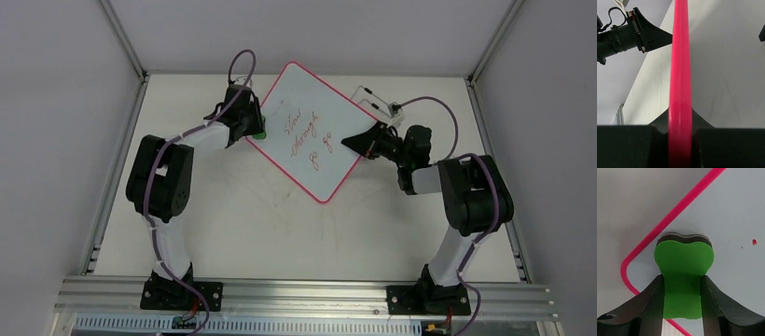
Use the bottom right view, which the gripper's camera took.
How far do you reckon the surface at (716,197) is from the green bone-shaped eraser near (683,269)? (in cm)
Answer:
5.5 cm.
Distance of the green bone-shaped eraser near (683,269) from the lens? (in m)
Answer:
0.137 m.
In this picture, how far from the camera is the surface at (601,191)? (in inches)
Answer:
7.0 in.
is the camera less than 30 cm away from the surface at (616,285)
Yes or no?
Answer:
Yes.
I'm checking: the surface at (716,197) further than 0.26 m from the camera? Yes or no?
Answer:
No.
